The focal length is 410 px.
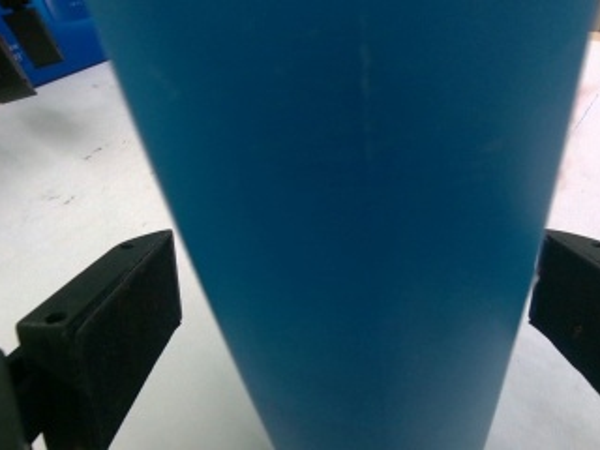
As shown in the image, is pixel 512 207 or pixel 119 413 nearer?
pixel 512 207

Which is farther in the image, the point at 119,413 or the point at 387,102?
the point at 119,413

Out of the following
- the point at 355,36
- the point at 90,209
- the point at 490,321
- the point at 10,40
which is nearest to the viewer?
the point at 355,36

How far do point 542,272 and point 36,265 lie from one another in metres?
0.226

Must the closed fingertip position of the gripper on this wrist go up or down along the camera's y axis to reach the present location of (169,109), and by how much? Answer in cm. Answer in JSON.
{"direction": "up", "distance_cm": 1.6}

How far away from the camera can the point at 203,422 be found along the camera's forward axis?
0.138 m

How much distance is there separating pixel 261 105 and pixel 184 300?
0.531 ft

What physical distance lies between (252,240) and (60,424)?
0.161ft

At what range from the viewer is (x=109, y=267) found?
78 millimetres

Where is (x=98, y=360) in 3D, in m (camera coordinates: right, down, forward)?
(-0.031, 0.021, 0.064)

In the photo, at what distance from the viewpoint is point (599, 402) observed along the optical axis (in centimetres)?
12.3

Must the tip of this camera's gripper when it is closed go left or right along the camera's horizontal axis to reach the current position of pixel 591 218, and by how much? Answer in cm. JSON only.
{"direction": "right", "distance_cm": 12.0}

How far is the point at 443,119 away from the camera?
3.1cm

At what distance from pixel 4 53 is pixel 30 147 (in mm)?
81

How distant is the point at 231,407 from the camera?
0.140 meters

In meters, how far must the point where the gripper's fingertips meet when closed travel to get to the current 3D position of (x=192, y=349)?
0.085

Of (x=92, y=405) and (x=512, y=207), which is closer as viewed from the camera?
(x=512, y=207)

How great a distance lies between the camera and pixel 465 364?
0.170ft

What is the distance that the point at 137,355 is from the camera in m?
0.076

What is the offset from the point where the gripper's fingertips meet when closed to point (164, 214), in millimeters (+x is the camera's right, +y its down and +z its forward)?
(-89, -12, 117)

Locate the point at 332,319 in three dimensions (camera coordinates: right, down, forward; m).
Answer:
(0.004, 0.010, 0.043)

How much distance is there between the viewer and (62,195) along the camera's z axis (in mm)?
259

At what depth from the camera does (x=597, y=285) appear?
0.236 feet

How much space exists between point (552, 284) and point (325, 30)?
0.082 metres

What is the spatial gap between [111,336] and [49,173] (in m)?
0.262

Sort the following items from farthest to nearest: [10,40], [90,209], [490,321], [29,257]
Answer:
[10,40] > [90,209] > [29,257] > [490,321]

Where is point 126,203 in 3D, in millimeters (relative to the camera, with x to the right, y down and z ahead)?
(-101, -13, 242)
